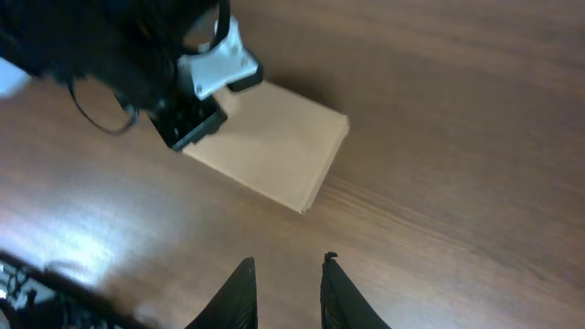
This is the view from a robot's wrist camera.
Operator: Estimate the true distance between the point at (437, 152) and the point at (25, 303).
[A] 70 cm
[B] 36 cm
[C] 19 cm
[D] 135 cm
Robot: [A] 70 cm
Operator: What's the as-the-crow-flies distance from the point at (341, 214) to the point at (501, 31)?
[A] 39 cm
[B] 61 cm
Robot: [A] 39 cm
Operator: Could you check if the point at (370, 88) is closer to the camera than 20 cm?
[A] No
[B] Yes
Robot: [A] No
Operator: the depth at the point at (143, 117)?
[A] 28 cm
[B] 55 cm
Robot: [B] 55 cm
Operator: Can you tell how far the point at (437, 152) is from the camera?
[A] 46 cm
[B] 203 cm
[C] 97 cm
[D] 426 cm
Robot: [A] 46 cm
